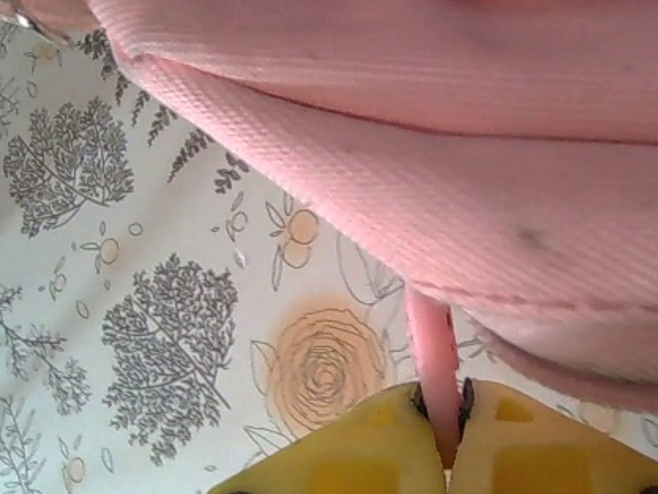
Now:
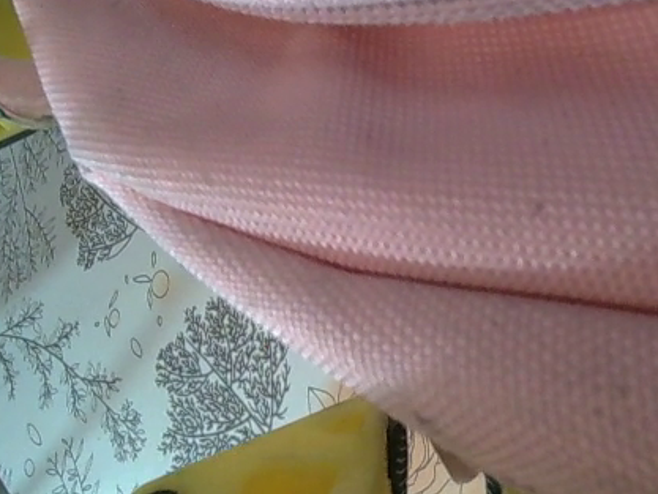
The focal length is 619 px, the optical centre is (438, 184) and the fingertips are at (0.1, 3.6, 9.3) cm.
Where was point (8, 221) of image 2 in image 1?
out of view
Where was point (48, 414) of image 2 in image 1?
out of view
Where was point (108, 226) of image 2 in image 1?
[55, 197]
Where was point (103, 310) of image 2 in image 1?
[48, 275]
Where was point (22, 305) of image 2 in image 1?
out of view
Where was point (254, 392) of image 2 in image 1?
[200, 346]
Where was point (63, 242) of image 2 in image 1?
[6, 211]
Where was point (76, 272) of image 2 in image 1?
[20, 240]
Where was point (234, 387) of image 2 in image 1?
[180, 343]
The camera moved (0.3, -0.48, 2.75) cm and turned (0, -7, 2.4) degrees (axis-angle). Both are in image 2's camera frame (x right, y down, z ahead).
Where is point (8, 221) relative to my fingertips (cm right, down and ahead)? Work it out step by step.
Same point in image 1: out of view, so can't triangulate
Depth by eye: about 25.7 cm
Right of the camera: about -18.1 cm
Down from the camera: about 1.6 cm
Offset = (right, down, depth) - fingertips = (-18.1, 1.6, 25.7) - (0.1, 3.6, 9.3) = (-18.2, -2.0, 16.4) cm
Is that point where the fingertips would close? no
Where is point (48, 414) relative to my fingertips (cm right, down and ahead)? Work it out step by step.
Same point in image 1: out of view, so can't triangulate
Depth by eye: about 21.9 cm
Right of the camera: about -14.0 cm
Down from the camera: about 8.3 cm
Offset = (right, down, depth) - fingertips = (-14.0, 8.3, 21.9) - (0.1, 3.6, 9.3) = (-14.1, 4.7, 12.6) cm
Is that point where the fingertips would close? no
